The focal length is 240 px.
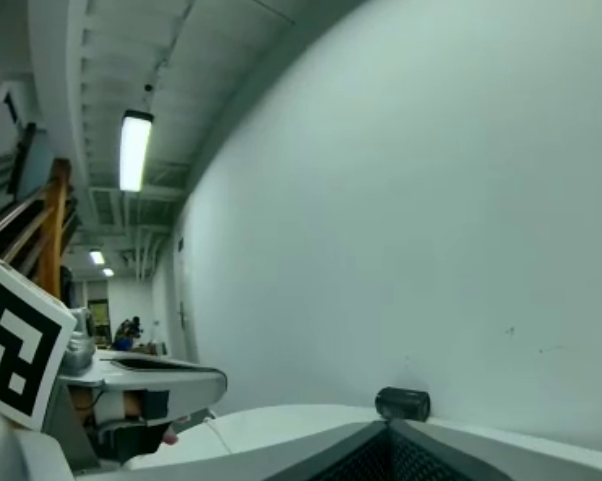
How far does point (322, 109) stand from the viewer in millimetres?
872

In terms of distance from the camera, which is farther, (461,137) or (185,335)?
(185,335)

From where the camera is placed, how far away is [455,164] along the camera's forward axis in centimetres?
44.2

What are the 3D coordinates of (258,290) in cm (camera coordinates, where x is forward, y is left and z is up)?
(112.7, 19.4, -21.5)

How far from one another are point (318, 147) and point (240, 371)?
1.20 metres

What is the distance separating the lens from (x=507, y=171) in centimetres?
35.0

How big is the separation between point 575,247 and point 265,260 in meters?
1.03

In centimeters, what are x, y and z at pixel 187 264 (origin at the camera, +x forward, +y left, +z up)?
(266.1, 119.9, -20.7)

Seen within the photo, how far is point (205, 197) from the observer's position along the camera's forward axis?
2.12m

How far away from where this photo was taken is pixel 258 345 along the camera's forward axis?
1107 mm

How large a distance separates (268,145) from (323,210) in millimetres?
584

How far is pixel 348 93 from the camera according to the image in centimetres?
76.8

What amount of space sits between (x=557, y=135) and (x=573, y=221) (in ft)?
0.54

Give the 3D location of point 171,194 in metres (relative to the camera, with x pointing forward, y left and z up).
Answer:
(3.265, 1.662, 0.622)

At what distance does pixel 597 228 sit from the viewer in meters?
0.20

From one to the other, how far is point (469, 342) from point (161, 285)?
16.773 feet

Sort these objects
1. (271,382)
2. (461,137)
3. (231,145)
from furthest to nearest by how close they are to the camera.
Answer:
(231,145), (271,382), (461,137)

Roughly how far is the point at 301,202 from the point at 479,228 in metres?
0.62

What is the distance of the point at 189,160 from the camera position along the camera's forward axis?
295.5cm

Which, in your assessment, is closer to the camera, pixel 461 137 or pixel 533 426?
pixel 533 426

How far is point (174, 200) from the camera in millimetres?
3419

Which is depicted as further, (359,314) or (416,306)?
(359,314)

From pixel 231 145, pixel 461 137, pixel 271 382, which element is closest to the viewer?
pixel 461 137
